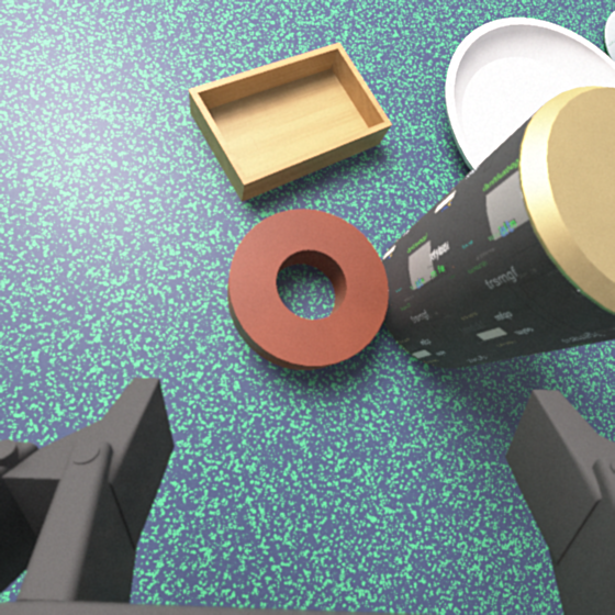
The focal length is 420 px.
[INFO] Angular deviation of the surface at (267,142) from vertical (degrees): 90
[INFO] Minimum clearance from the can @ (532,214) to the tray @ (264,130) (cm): 5.3
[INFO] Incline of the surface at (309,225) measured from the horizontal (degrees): 0
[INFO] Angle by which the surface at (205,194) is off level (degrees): 0
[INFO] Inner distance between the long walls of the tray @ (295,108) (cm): 4.8
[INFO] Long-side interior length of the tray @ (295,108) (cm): 8.1
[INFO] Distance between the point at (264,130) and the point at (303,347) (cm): 11.7
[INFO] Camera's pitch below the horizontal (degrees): 71
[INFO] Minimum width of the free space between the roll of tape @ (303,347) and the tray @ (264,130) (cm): 2.0
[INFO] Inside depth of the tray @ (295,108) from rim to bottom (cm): 1.4
